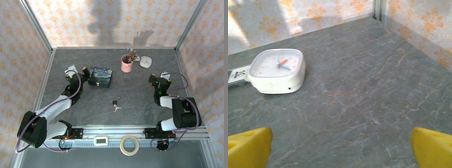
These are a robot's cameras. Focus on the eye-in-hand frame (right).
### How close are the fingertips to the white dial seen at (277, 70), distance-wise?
0.198 m

